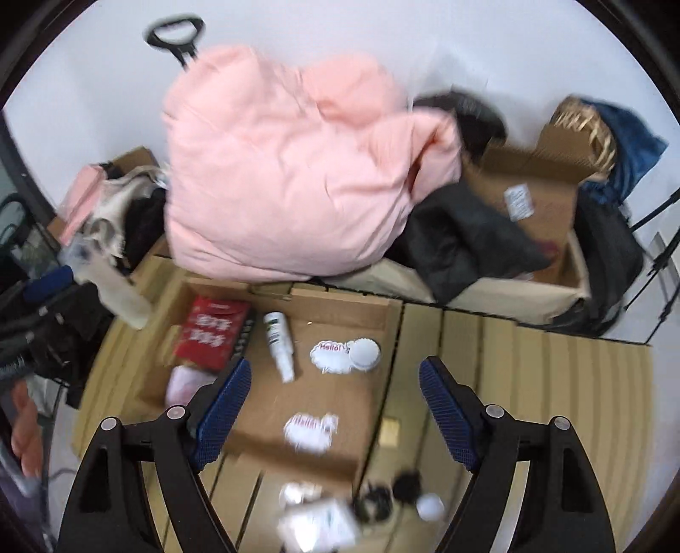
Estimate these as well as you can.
Locate a white round jar and estimate the distance from the camera (centimeters).
Answer: (364, 353), 31.2 centimeters
For this image, is the surface at (305, 158) less than 10 centimeters away from the camera? (yes/no)
Answer: No
Locate the big pink quilt with one point.
Answer: (289, 170)
Locate a red box and estimate the distance from the camera (centimeters).
Answer: (215, 336), 33.6 centimeters
